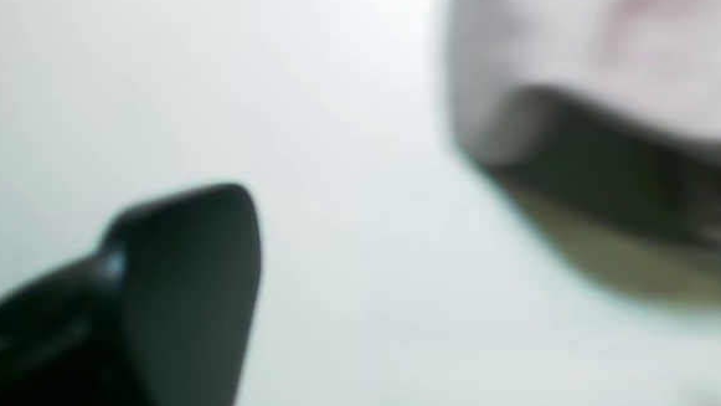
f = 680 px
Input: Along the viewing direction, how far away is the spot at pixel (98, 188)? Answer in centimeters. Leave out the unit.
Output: 27.1
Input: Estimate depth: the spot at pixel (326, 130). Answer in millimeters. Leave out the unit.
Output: 245
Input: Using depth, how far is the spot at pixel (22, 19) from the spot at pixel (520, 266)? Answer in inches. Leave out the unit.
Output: 8.0
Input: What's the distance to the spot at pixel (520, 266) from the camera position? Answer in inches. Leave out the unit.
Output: 8.7
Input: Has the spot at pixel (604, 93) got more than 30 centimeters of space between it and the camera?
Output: No.
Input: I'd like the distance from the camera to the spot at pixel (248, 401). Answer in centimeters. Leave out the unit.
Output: 25.2
